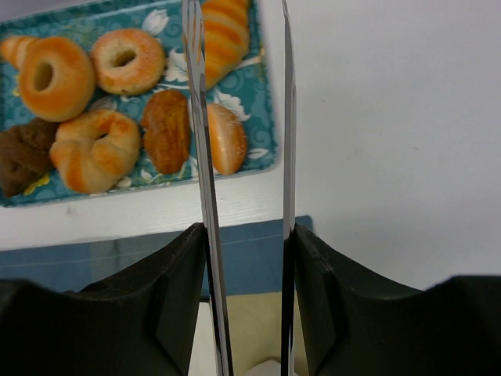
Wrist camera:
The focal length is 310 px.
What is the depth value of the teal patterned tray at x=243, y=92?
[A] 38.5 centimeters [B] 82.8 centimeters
A
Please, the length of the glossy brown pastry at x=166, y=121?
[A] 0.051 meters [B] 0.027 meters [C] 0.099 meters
C
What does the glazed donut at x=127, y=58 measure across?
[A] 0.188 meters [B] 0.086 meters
B
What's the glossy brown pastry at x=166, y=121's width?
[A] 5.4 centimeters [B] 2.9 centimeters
A
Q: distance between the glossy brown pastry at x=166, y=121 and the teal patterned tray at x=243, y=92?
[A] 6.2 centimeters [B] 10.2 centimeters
B
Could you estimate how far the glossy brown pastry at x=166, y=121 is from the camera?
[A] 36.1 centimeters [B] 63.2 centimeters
A
